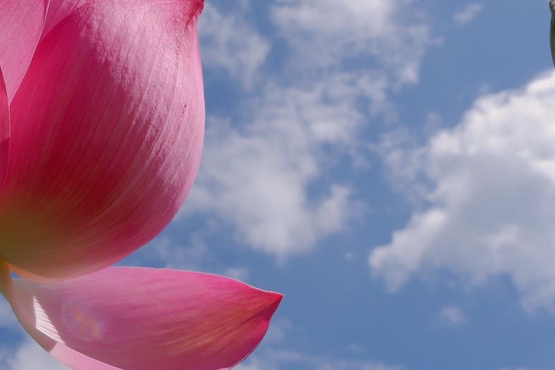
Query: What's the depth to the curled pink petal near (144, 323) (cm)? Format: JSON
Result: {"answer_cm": 42.0}
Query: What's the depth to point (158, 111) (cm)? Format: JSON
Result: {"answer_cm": 37.5}
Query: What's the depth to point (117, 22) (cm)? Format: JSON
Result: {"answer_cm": 36.8}
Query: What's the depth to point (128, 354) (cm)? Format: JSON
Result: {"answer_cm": 41.3}
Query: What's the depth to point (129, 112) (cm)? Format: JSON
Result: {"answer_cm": 36.5}
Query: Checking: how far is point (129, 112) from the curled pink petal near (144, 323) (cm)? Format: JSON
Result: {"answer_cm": 8.6}
